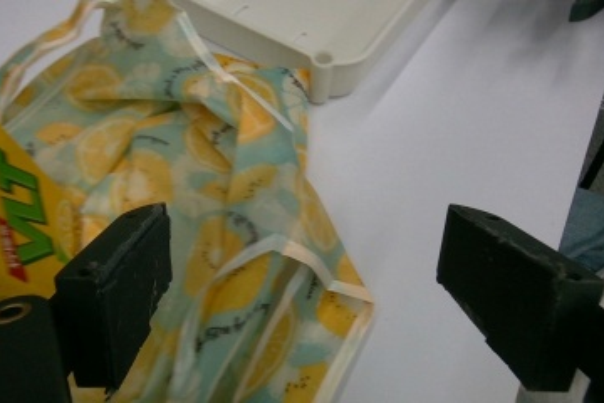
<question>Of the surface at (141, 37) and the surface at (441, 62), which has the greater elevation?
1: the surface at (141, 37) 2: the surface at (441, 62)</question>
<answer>1: the surface at (141, 37)</answer>
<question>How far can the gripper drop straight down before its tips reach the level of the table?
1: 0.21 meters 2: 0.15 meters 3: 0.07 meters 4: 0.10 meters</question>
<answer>4: 0.10 meters</answer>
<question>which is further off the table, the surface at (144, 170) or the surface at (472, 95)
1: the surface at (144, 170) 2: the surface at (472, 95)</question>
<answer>1: the surface at (144, 170)</answer>
